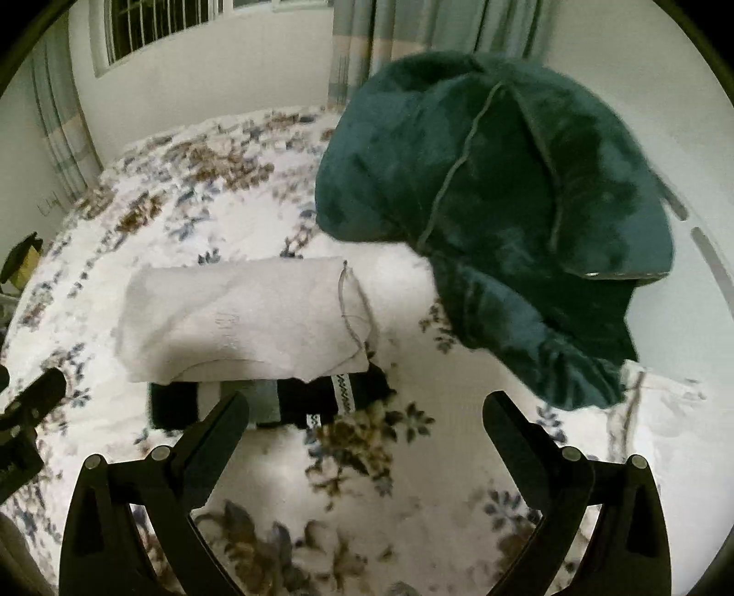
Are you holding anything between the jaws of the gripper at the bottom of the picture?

No, nothing is held there.

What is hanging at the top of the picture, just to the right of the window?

A curtain

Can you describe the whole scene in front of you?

You are looking at a bed covered with a pale floral sheet, with curtains and a barred window behind it. A pale folded garment rests on a dark striped one near the middle, and a large heap of dark green plush fabric lies to the right. Black gripper jaws show at the bottom of the view.

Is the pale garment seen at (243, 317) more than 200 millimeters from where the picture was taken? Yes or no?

yes

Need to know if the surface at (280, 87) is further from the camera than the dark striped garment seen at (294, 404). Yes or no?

yes

